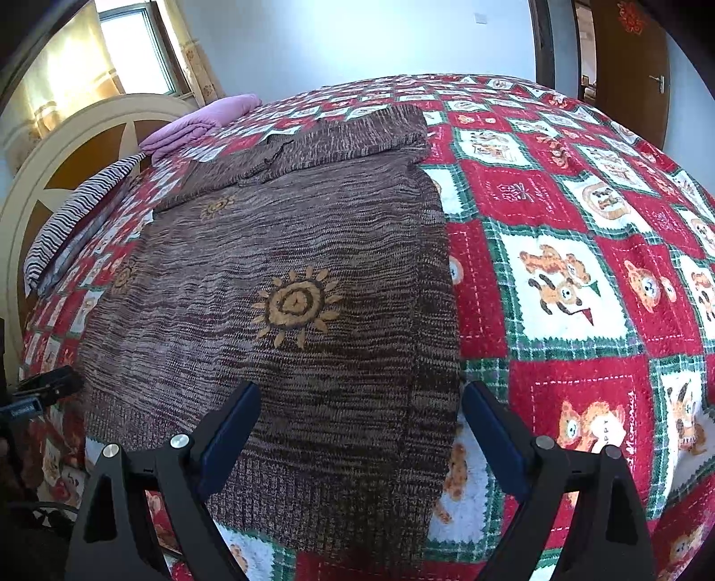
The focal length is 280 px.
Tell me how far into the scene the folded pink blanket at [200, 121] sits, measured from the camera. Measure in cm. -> 81.8cm from the camera.
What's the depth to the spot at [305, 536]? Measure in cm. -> The depth is 8.8cm.
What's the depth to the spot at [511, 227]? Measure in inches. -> About 6.2in from the camera.
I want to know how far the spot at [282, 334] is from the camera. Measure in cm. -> I'd estimate 14.2cm.
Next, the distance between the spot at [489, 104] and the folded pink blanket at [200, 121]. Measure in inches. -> approx 43.2in
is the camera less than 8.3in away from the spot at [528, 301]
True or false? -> True.
